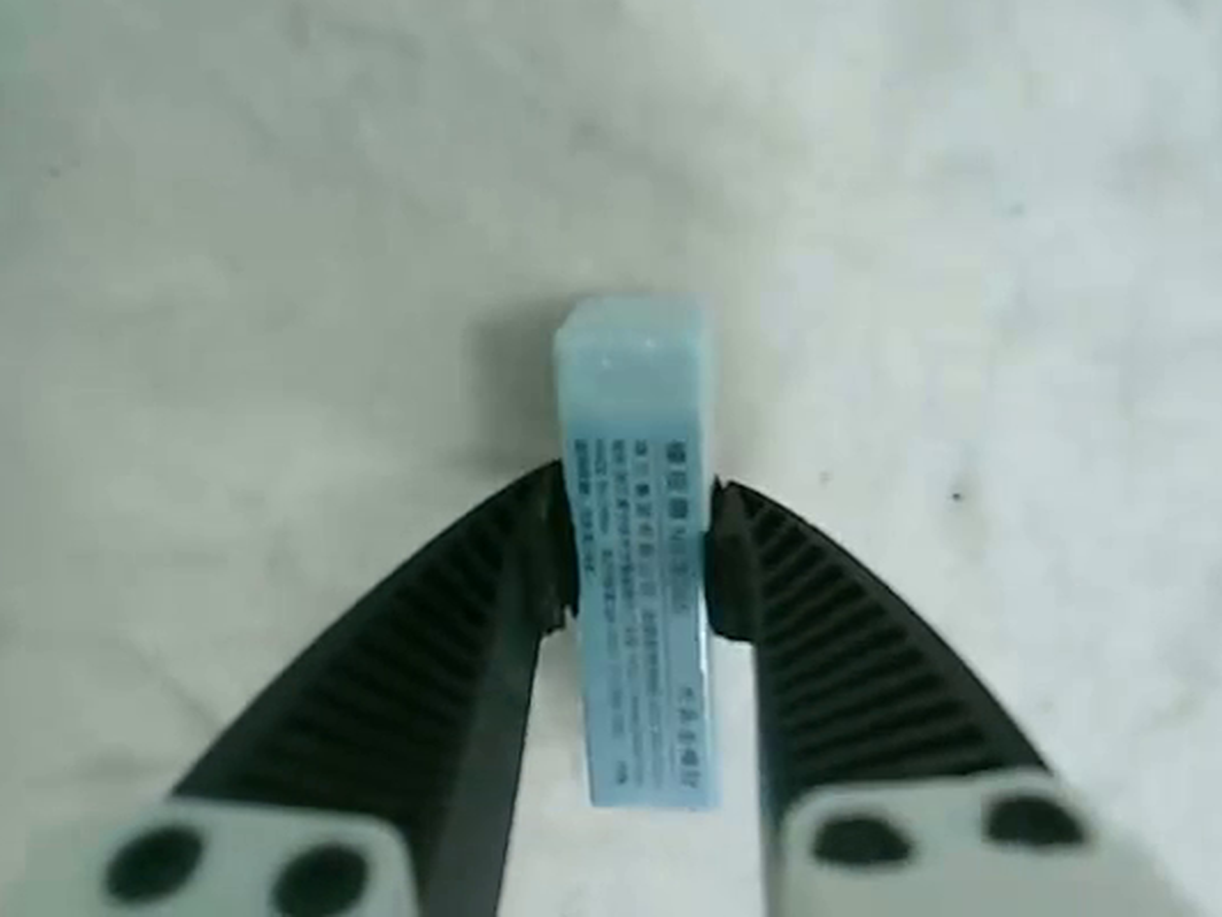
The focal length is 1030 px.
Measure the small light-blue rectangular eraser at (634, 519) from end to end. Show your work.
Actual size ≈ 6.4 cm
Endpoints: (629, 294), (641, 804)
Size in the image = √((641 − 629)² + (804 − 294)²) = 510 px
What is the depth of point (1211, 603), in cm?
13.7
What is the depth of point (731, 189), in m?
0.122
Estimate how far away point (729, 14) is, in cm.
11.7
